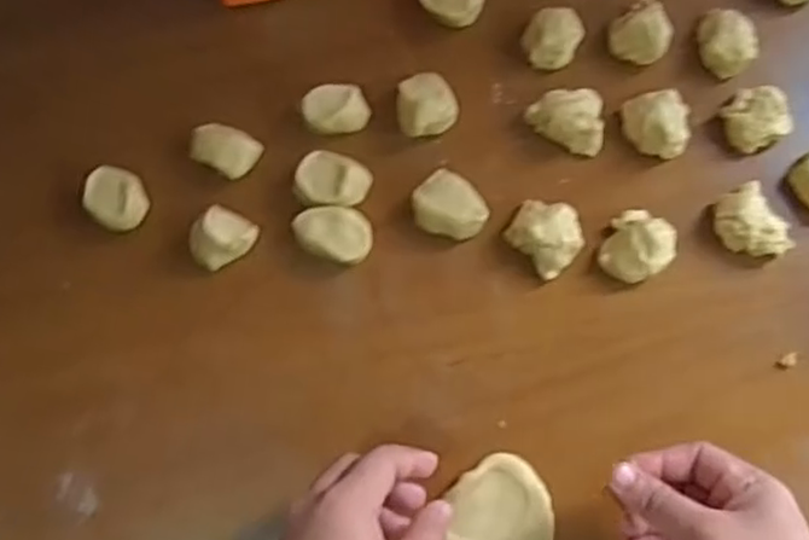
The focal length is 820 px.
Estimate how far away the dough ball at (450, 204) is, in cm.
54.9
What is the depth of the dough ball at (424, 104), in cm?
57.1
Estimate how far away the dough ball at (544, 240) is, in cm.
54.3
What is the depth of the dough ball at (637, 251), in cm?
54.0
